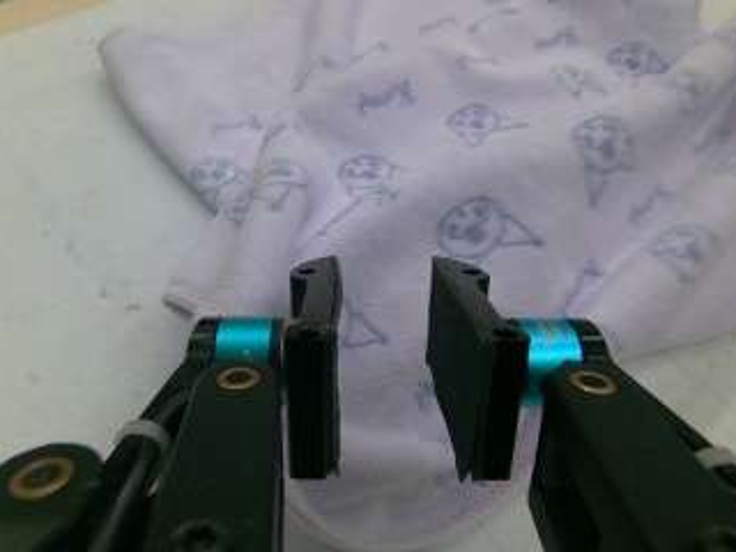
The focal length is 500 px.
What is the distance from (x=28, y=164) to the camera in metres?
0.22

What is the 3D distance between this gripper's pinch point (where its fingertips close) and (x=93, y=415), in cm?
11.5

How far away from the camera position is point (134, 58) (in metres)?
0.25

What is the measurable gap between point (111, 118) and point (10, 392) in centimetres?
14.4

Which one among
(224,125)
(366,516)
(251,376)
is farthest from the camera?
(224,125)

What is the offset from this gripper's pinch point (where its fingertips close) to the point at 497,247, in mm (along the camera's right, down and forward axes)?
(45, -18, 72)

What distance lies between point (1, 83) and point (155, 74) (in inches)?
3.36

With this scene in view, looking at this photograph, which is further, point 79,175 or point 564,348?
point 79,175

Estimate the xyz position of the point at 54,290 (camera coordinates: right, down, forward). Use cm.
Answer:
(-12.3, 0.6, 18.8)

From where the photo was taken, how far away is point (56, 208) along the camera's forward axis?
0.21 m

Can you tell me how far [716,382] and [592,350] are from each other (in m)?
0.14

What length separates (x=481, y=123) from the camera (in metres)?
0.23

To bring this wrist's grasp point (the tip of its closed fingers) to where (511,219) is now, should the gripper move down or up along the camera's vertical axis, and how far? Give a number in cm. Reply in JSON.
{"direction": "up", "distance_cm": 2.8}

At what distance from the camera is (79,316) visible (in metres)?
0.18

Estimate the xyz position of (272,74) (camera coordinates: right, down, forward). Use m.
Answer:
(-0.053, -0.111, 0.271)

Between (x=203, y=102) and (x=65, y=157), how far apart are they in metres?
0.07

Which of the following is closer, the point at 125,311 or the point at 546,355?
the point at 546,355

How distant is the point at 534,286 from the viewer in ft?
0.61

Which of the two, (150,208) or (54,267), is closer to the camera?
(54,267)

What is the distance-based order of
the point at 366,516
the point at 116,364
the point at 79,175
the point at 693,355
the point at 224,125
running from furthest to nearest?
the point at 224,125
the point at 79,175
the point at 693,355
the point at 116,364
the point at 366,516

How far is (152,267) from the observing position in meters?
0.20

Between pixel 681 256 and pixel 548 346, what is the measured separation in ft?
0.45

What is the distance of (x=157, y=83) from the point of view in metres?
0.25

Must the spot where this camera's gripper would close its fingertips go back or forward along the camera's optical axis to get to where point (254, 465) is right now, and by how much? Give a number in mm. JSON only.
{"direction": "back", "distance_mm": 59}

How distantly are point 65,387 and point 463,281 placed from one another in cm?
14.7

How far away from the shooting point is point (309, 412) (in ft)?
0.26

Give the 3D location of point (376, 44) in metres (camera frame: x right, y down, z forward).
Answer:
(0.004, -0.132, 0.285)
